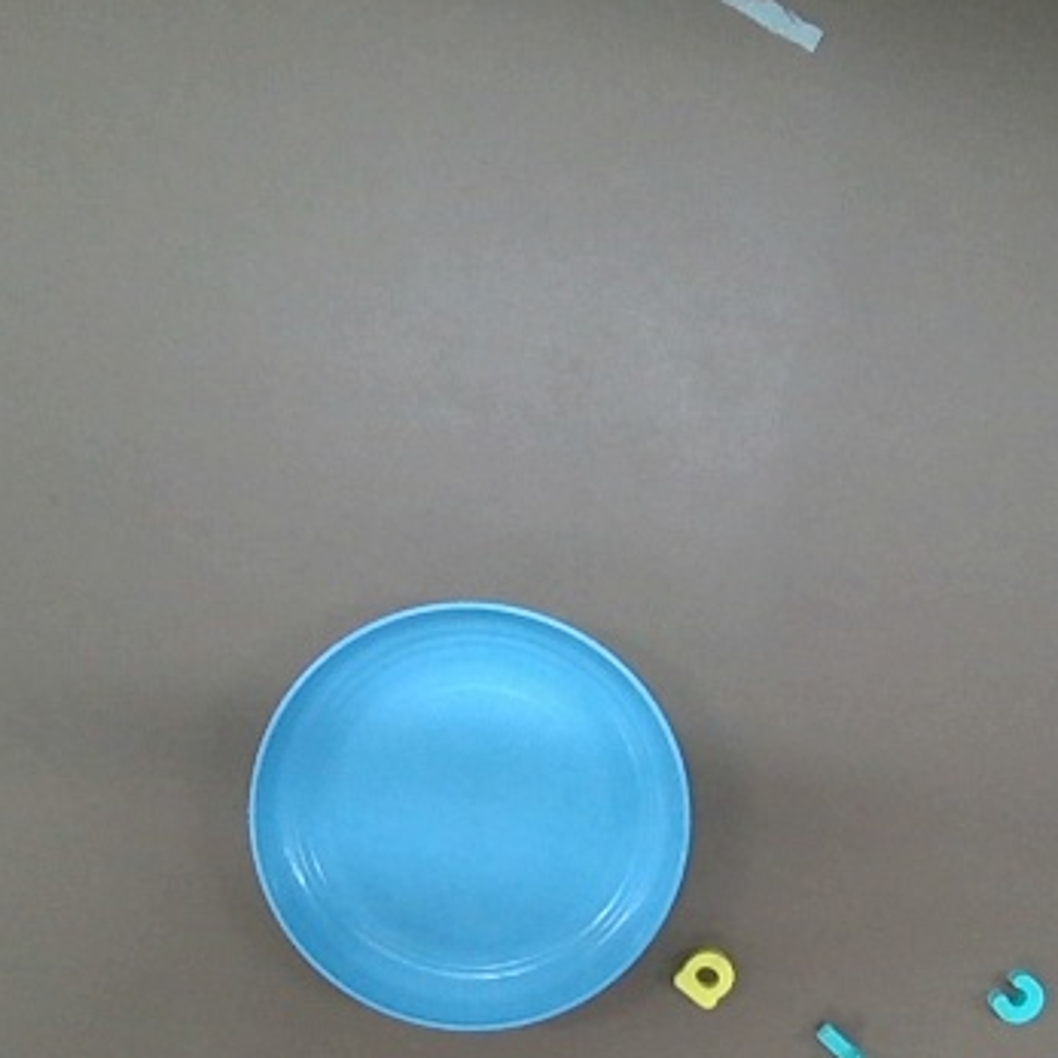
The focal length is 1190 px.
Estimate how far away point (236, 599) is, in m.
0.54
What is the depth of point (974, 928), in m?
0.57
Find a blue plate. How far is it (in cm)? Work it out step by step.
Location: (468, 797)
Edge pixels: (248, 817), (687, 817)
Size in pixels = 687 - 248 = 439 px
Actual size: about 19.7 cm
Depth = focal length * actual size / size in pixels = 1190 * 19.7 / 439 = 53.4 cm
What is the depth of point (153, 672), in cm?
54.4
